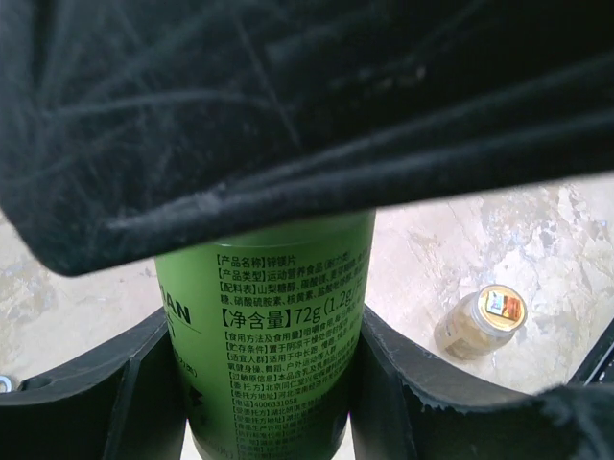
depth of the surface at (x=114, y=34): 3.2 centimetres
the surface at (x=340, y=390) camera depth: 10.2 centimetres
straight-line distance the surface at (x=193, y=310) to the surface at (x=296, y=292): 2.1 centimetres
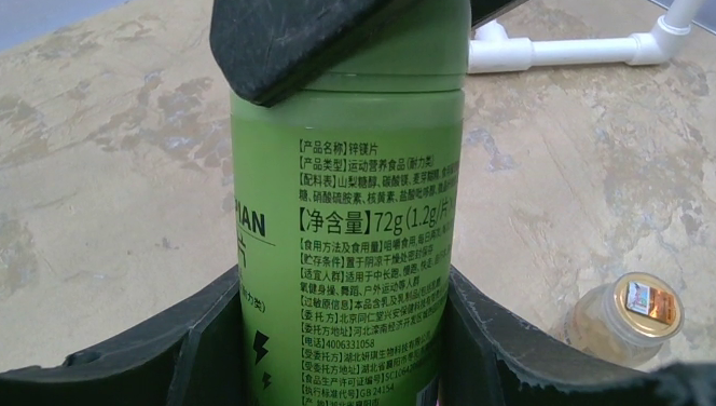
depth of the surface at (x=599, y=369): 6.5 centimetres
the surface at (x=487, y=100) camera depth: 47.3 centimetres
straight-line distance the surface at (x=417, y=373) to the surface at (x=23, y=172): 45.3 centimetres
